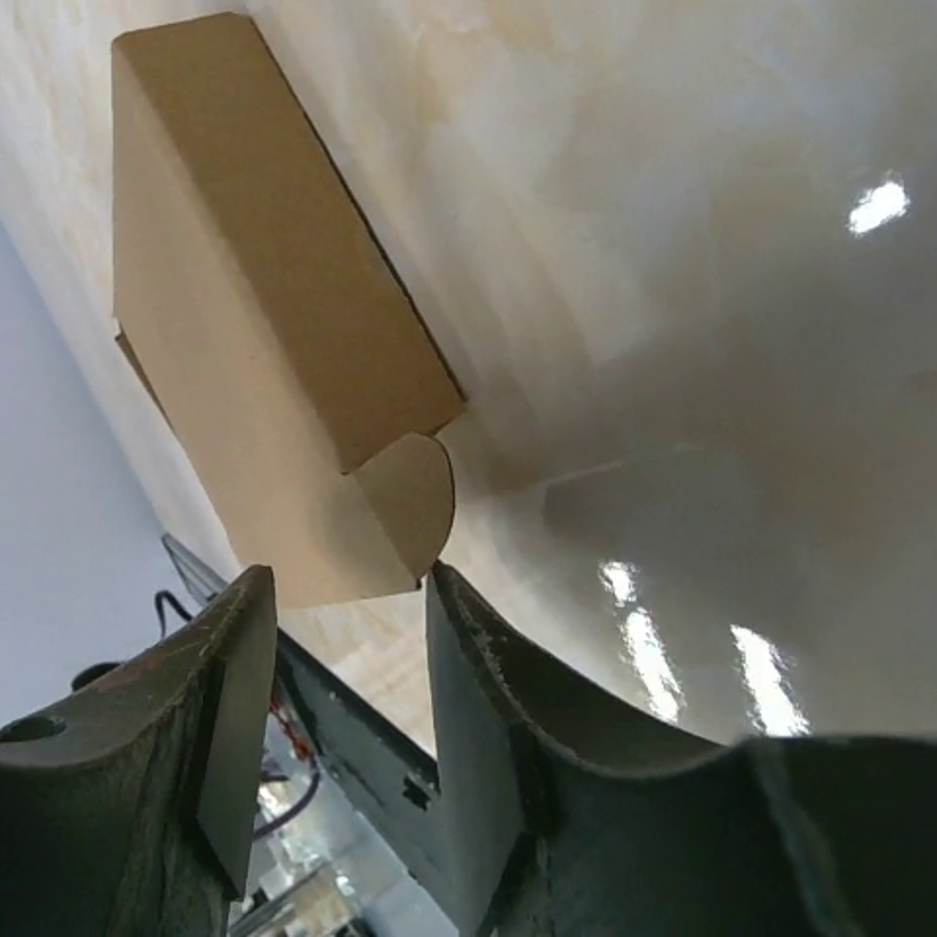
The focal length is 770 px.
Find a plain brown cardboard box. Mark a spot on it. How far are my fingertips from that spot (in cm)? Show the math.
Where the fingertips would meet: at (351, 579), depth ~ 14.9 cm
Plain brown cardboard box: at (289, 366), depth ~ 13.1 cm
Forward = object depth - fingertip depth = 13.1 - 14.9 = -1.8 cm
Right of the fingertips ~ -1.0 cm
Down from the fingertips ~ -3.9 cm
Distance = sqrt(forward**2 + right**2 + down**2) = sqrt((-1.8)**2 + (-1.0)**2 + (-3.9)**2) = 4.4 cm
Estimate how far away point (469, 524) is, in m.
0.16
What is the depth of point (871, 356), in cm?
6.9
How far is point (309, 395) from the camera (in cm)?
12.8
